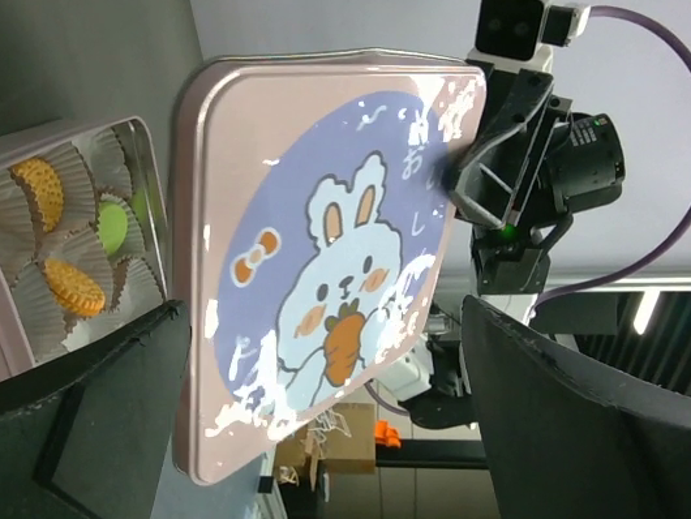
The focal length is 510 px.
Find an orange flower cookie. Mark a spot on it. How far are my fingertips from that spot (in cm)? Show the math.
Where the fingertips would meet: at (322, 309), depth ≈ 14.9 cm
Orange flower cookie: at (80, 295), depth ≈ 31.8 cm
Forward = object depth − fingertip depth = 31.8 − 14.9 = 16.9 cm
Right of the fingertips ≈ -15.1 cm
Down from the fingertips ≈ 1.3 cm
Total distance = √(forward² + right² + down²) = √(16.9² + (-15.1)² + 1.3²) = 22.7 cm
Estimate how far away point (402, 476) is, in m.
4.071
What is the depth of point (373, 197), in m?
0.232
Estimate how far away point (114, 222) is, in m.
0.392
